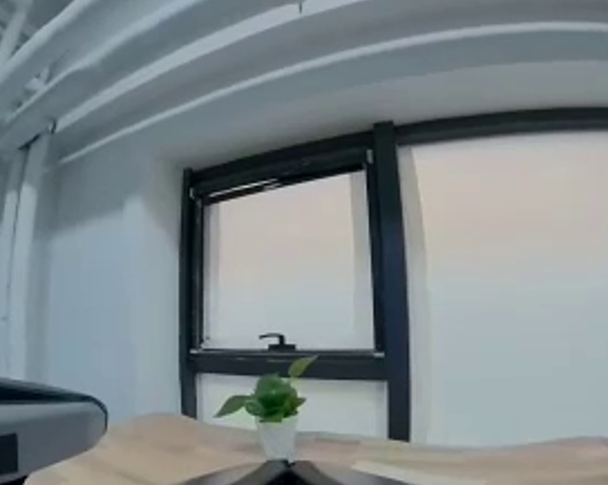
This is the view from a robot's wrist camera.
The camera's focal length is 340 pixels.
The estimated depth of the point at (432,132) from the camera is 1181 mm.
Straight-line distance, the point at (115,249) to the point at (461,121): 1404 mm.
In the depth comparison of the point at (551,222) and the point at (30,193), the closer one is the point at (551,222).
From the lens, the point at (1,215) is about 1457 mm away.
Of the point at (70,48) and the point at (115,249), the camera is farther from the point at (115,249).
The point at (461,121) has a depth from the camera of 1149 mm.
